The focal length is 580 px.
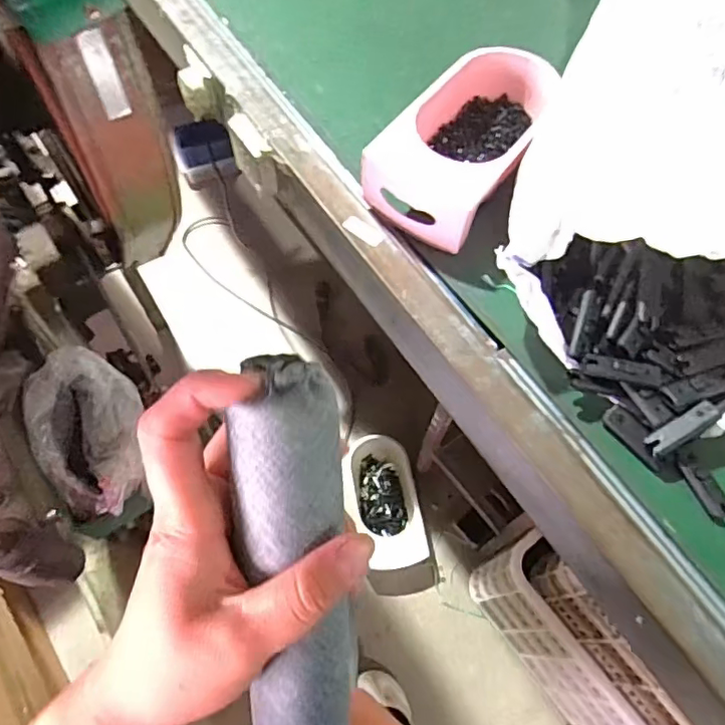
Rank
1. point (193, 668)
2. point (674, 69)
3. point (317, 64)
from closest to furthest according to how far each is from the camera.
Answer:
point (193, 668), point (674, 69), point (317, 64)

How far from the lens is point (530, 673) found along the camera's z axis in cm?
128.6

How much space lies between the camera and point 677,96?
0.55 meters

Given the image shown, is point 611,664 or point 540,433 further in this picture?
point 611,664

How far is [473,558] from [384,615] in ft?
0.80

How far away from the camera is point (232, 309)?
5.590 feet

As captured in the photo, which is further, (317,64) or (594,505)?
(317,64)

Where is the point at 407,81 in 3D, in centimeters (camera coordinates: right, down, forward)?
(6.3, -39.5, 81.3)

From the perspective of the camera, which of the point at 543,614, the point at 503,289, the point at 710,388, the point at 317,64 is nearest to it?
the point at 710,388

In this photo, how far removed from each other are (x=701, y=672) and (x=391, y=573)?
86.1 centimetres

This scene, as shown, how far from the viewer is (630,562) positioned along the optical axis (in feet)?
1.86

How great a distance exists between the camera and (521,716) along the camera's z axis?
1.28m

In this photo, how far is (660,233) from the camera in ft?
1.85

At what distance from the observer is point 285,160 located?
2.534 ft

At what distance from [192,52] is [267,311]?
2.795 feet

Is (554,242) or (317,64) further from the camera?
(317,64)

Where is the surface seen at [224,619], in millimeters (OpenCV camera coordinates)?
(-49, 91, 204)

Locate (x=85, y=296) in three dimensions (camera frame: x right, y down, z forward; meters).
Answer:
(-0.472, -0.112, 0.986)

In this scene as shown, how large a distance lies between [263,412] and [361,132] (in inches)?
27.50

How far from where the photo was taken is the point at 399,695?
118.7cm

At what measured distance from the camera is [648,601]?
55.0 centimetres

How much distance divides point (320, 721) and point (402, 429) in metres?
1.36

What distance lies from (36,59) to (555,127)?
525 millimetres
